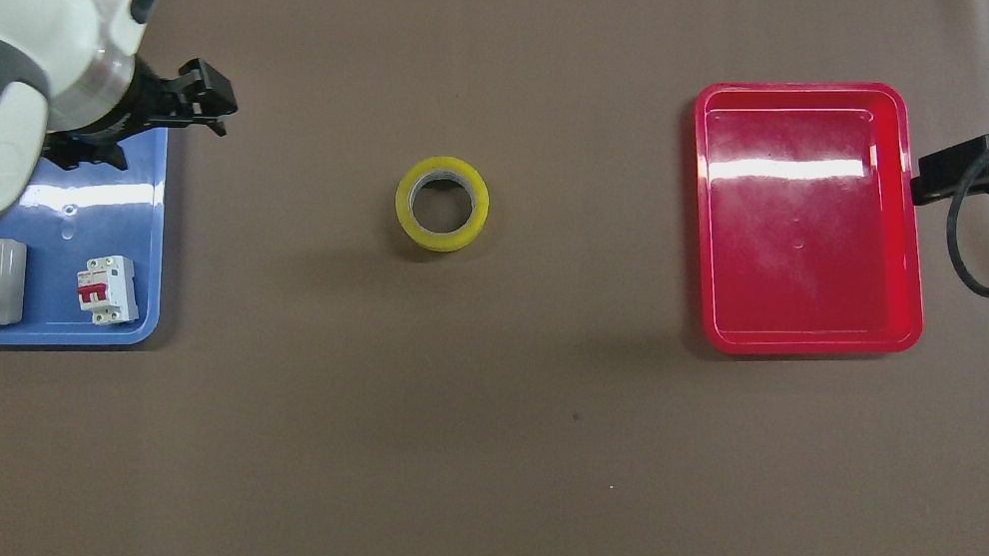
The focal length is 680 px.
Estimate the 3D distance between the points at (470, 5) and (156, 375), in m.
0.612
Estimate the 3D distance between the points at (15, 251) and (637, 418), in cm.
78.4
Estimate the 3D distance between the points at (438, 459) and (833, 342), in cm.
49.5
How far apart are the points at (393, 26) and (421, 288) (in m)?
0.342
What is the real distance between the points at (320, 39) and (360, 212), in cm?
23.3
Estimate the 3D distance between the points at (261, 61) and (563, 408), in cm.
58.2
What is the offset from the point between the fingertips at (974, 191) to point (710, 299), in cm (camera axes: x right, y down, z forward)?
-8.6, 10.8, 30.3
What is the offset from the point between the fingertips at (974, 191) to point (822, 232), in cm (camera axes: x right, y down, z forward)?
6.4, 2.6, 32.8
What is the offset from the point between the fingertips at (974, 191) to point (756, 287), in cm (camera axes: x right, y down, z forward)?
-2.0, 9.5, 32.4
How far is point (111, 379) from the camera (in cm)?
83.6
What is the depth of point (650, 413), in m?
0.838
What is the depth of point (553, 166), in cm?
87.0
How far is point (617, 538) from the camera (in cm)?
81.6
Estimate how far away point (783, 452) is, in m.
0.824
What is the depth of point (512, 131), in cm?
87.6
